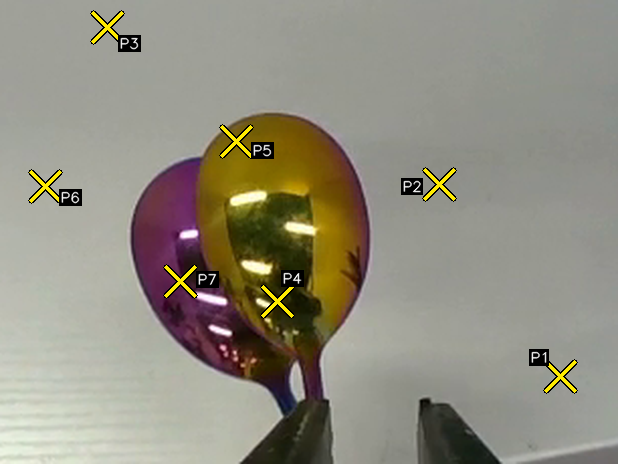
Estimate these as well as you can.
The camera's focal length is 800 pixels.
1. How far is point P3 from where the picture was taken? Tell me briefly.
Around 349 millimeters.
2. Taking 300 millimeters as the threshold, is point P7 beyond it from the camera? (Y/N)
N.
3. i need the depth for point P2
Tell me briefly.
329 millimeters.
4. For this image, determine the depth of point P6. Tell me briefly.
314 millimeters, roughly.
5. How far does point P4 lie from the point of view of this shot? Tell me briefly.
About 166 millimeters from the camera.
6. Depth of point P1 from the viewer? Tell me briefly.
Estimated at 296 millimeters.
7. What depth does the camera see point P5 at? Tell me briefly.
Looks like 175 millimeters.
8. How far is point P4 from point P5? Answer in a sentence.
It comes to 36 millimeters.
